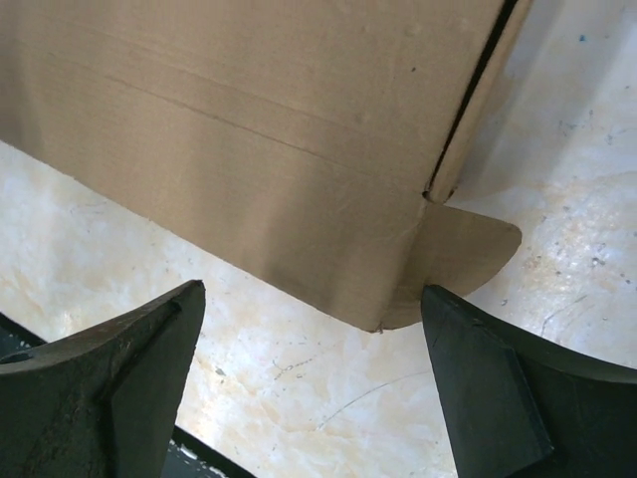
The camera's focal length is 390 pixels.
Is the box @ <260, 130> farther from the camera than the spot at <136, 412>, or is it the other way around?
Looks like the box @ <260, 130>.
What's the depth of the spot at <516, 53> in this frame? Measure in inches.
The spot at <516, 53> sits about 6.6 inches away.
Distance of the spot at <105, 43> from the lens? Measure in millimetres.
I'd estimate 168 millimetres.
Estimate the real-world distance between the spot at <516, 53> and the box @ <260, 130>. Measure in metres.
About 0.116 metres.
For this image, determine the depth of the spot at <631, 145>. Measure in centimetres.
About 15.9 centimetres.
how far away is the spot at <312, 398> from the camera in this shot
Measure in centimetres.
The camera is 24.2 centimetres from the spot at <312, 398>.
